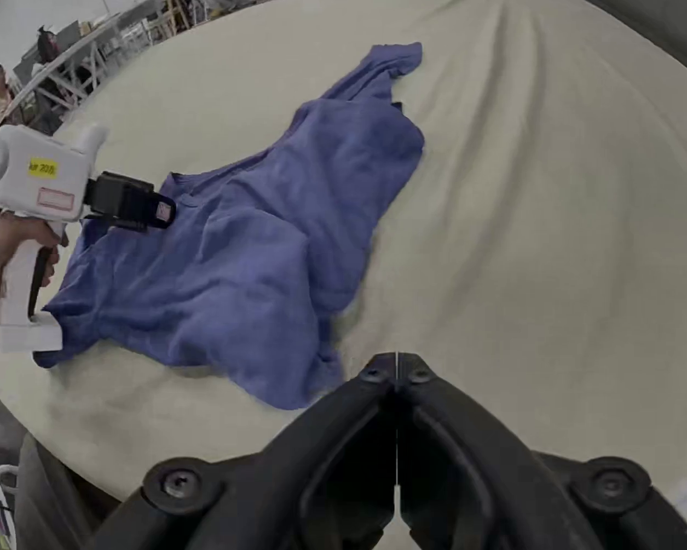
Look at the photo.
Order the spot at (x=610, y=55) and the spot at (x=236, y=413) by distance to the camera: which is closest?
the spot at (x=236, y=413)
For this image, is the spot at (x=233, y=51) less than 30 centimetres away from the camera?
no
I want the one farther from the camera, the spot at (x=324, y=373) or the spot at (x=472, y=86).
the spot at (x=472, y=86)
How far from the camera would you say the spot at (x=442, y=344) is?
19.5 centimetres
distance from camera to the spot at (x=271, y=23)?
66.9 centimetres
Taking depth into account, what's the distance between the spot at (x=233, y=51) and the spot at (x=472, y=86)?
60.0 centimetres
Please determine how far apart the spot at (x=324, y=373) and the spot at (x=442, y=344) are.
7.9 centimetres
